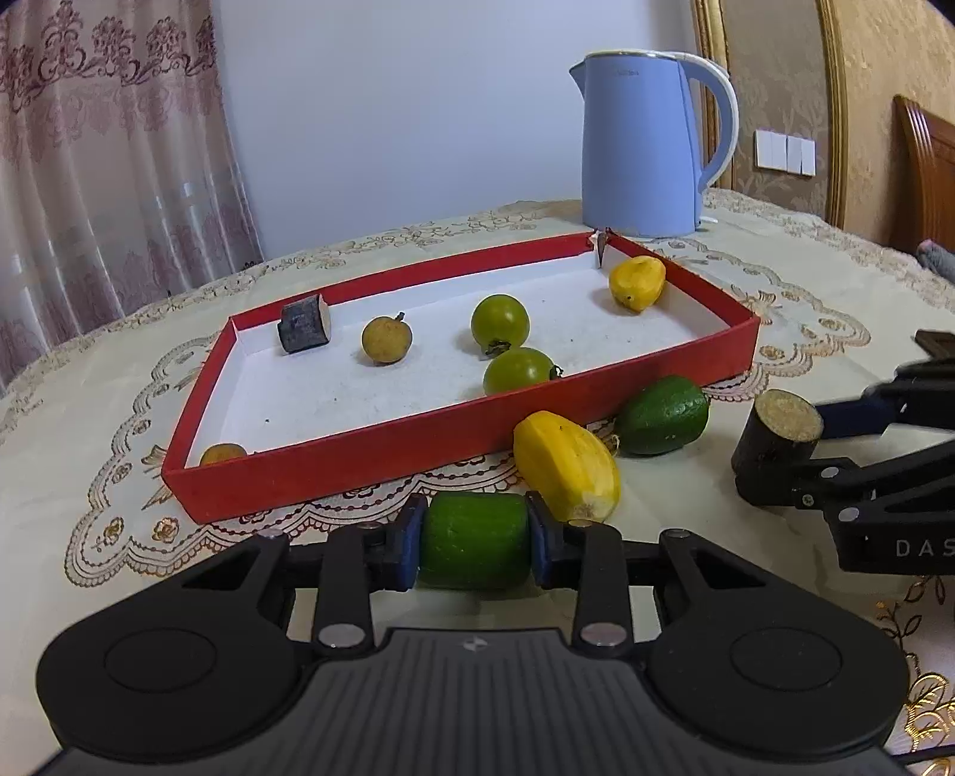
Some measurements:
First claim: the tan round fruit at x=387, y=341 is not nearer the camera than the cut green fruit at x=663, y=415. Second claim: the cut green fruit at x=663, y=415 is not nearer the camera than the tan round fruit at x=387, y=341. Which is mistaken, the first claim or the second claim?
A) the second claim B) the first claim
A
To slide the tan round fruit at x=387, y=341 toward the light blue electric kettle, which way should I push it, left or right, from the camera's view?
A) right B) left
A
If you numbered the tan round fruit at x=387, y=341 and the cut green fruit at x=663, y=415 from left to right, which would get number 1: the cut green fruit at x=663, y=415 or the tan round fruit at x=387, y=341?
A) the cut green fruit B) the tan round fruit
B
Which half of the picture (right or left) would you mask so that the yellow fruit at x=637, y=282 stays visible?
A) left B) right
A
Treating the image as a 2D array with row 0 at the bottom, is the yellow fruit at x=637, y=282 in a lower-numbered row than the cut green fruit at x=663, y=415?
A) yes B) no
B
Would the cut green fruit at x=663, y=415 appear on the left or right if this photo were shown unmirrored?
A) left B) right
B
